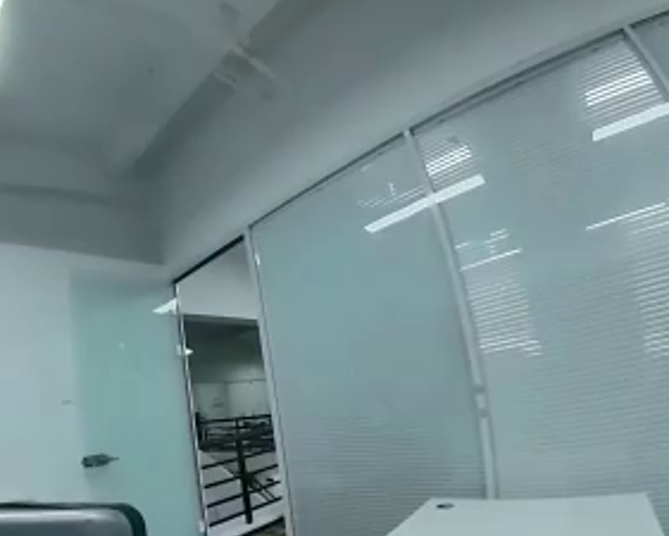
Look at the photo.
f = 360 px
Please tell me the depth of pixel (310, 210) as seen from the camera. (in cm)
Roughly 261.5 centimetres.

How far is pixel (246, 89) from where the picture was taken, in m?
About 3.161 metres from the camera.

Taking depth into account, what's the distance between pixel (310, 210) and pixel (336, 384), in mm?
1203 millimetres

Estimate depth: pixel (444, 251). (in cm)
That's 209.7 centimetres.

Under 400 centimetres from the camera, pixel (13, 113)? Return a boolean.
True

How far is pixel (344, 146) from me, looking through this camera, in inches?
Its depth is about 101.2 inches.

